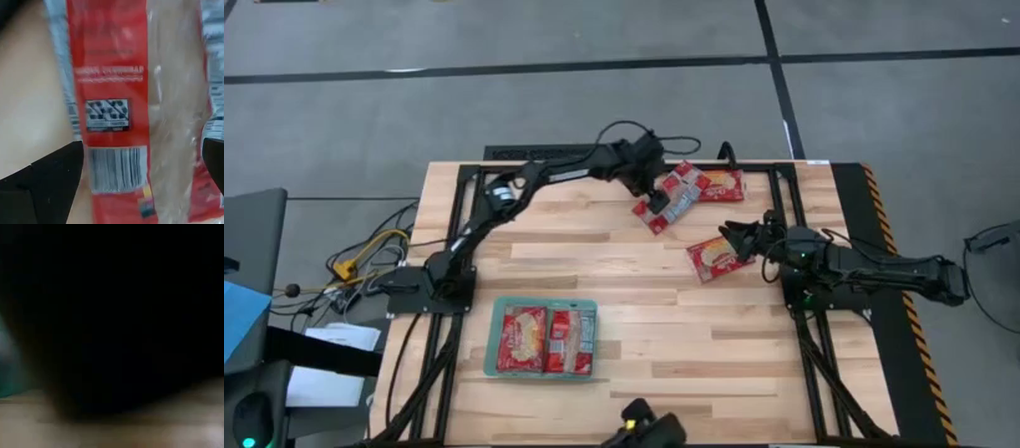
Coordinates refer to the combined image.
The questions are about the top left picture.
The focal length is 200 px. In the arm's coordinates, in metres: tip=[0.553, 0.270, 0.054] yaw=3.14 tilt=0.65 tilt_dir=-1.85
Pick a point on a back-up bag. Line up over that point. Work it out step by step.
Back-up bag: pixel (138, 93)
Going straight down, the gripper lands at: (133, 152)
Gap right in the picture: about 0.002 m
Gap up in the picture: about 0.037 m
Picture right, in the arm's axes = (cos(yaw), sin(yaw)) = (cos(3.14), sin(3.14)) = (-1.000, 0.002)
Picture up, in the arm's axes = (-sin(yaw), cos(yaw)) = (-0.002, -1.000)
Move = gap right * picture right + gap up * picture up = 0.002 * (-1.000, 0.002) + 0.037 * (-0.002, -1.000) = (-0.002, -0.037) m
Target = tip + move = (0.553, 0.270) + (-0.002, -0.037) = (0.551, 0.233) m
Length of the move = sqrt((-0.002)^2 + (-0.037)^2) = 0.037 m
Lined up already (within 0.02 m)? 0.037 >= 0.02, so no
